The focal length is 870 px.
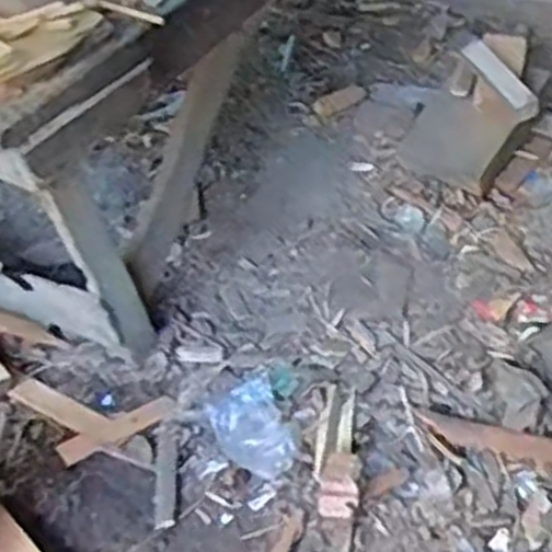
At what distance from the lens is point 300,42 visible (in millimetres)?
2497

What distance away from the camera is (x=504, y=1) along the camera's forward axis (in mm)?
2498

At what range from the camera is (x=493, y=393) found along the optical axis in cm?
174.1

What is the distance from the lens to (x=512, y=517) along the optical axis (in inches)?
62.61

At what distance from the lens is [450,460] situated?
65.65 inches

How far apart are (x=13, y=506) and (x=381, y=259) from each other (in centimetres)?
87.4

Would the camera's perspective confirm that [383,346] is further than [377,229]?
No

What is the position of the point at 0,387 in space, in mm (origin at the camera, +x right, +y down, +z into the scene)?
(-529, 210, 1846)

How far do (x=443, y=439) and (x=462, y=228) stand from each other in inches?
21.54

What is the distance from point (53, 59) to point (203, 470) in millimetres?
799

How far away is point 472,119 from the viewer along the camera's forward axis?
6.885ft

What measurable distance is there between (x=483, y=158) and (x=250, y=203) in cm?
58.2

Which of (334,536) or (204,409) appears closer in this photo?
(334,536)

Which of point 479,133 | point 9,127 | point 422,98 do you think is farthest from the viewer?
point 422,98

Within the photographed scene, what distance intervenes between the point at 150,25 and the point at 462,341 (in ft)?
2.942

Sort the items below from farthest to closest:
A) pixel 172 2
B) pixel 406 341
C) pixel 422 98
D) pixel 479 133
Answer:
pixel 422 98
pixel 479 133
pixel 406 341
pixel 172 2

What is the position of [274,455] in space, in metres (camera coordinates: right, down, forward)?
(0.003, 0.335, 1.721)

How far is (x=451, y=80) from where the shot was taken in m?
2.202

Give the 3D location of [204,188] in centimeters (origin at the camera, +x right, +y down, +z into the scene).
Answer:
(-17.2, -21.7, 218.0)

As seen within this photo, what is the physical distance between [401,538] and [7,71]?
105.4cm

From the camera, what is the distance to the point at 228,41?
73.36 inches

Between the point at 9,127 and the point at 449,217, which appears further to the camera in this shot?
the point at 449,217

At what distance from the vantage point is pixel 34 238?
218.0 cm
